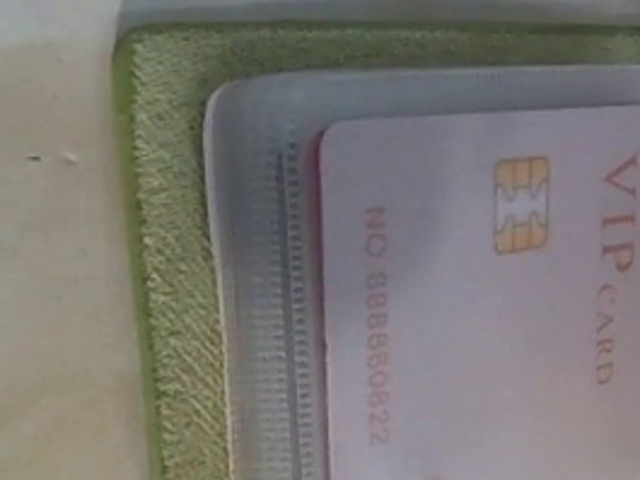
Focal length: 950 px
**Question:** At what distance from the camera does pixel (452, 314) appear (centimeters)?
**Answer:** 11.0 centimeters from the camera.

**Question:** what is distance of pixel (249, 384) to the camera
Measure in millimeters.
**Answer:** 103 millimeters or so.

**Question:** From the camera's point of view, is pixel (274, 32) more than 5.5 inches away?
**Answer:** No.

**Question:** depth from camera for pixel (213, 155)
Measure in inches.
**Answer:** I'd estimate 3.8 inches.

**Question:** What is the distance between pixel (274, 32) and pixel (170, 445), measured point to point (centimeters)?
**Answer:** Just about 4.5 centimeters.

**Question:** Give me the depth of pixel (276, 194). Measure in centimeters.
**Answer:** Around 9.9 centimeters.

